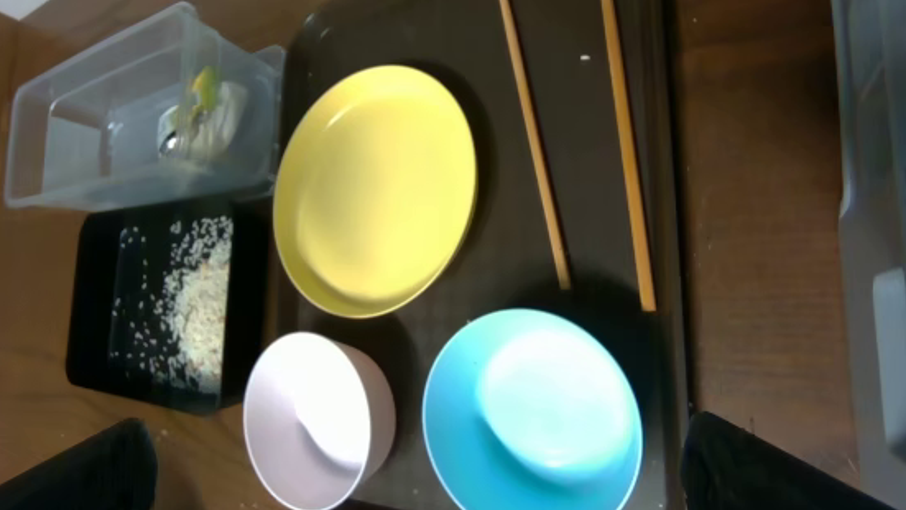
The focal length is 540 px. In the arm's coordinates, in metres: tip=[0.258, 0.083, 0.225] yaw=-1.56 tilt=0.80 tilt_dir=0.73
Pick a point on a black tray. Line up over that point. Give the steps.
Black tray: at (418, 22)
Where the gripper would land: (636, 392)
Offset right in the image ≈ -0.146 m
Offset up in the image ≈ 0.261 m
Image right, in the arm's axes = (cos(yaw), sin(yaw)) = (cos(-1.56), sin(-1.56)) = (0.011, -1.000)
Image up, in the arm's axes = (-sin(yaw), cos(yaw)) = (1.000, 0.011)
Move = offset right × image right + offset up × image up = -0.146 × (0.011, -1.000) + 0.261 × (1.000, 0.011) = (0.259, 0.149) m
New position = tip + move = (0.258, 0.083) + (0.259, 0.149) = (0.517, 0.232) m
Length of the move = √(0.259² + 0.149²) = 0.299 m
Lined up to begin with (within 0.02 m)? 0.299 ≥ 0.02, so no
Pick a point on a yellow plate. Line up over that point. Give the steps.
Yellow plate: at (374, 194)
Where the gripper would land: (636, 392)
Offset right in the image ≈ -0.187 m
Offset up in the image ≈ 0.133 m
Image right, in the arm's axes = (cos(yaw), sin(yaw)) = (cos(-1.56), sin(-1.56)) = (0.011, -1.000)
Image up, in the arm's axes = (-sin(yaw), cos(yaw)) = (1.000, 0.011)
Move = offset right × image right + offset up × image up = -0.187 × (0.011, -1.000) + 0.133 × (1.000, 0.011) = (0.131, 0.188) m
New position = tip + move = (0.258, 0.083) + (0.131, 0.188) = (0.389, 0.271) m
Length of the move = √(0.131² + 0.188²) = 0.229 m
Lined up to begin with (within 0.02 m)? 0.229 ≥ 0.02, so no
